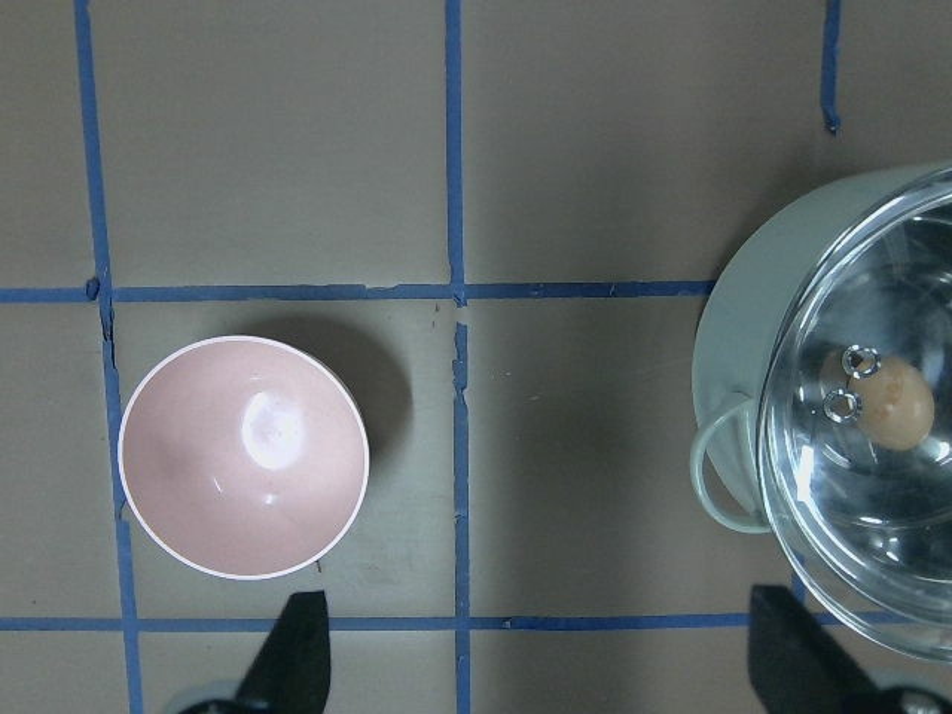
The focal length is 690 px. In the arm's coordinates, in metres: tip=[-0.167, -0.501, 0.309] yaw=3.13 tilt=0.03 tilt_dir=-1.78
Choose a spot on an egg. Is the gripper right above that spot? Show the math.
Egg: pixel (897, 415)
Where the gripper would land: (499, 404)
Gap right in the image ≈ 0.231 m
Gap up in the image ≈ -0.001 m
Image right, in the arm's axes = (cos(yaw), sin(yaw)) = (cos(3.13), sin(3.13)) = (-1.000, 0.012)
Image up, in the arm's axes = (-sin(yaw), cos(yaw)) = (-0.012, -1.000)
Move = gap right × image right + gap up × image up = 0.231 × (-1.000, 0.012) + (-0.001) × (-0.012, -1.000) = (-0.231, 0.004) m
Target = tip + move = (-0.167, -0.501) + (-0.231, 0.004) = (-0.398, -0.497) m
Length of the move = √((-0.231)² + 0.004²) = 0.231 m
Lined up (within 0.02 m)? 0.231 ≥ 0.02, so no
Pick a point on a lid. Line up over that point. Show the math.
Lid: pixel (854, 424)
Where the gripper would land: (499, 404)
Gap right in the image ≈ 0.222 m
Gap up in the image ≈ -0.011 m
Image right, in the arm's axes = (cos(yaw), sin(yaw)) = (cos(3.13), sin(3.13)) = (-1.000, 0.012)
Image up, in the arm's axes = (-sin(yaw), cos(yaw)) = (-0.012, -1.000)
Move = gap right × image right + gap up × image up = 0.222 × (-1.000, 0.012) + (-0.011) × (-0.012, -1.000) = (-0.222, 0.014) m
Target = tip + move = (-0.167, -0.501) + (-0.222, 0.014) = (-0.389, -0.487) m
Length of the move = √((-0.222)² + 0.014²) = 0.222 m
Lined up already (within 0.02 m)? 0.222 ≥ 0.02, so no
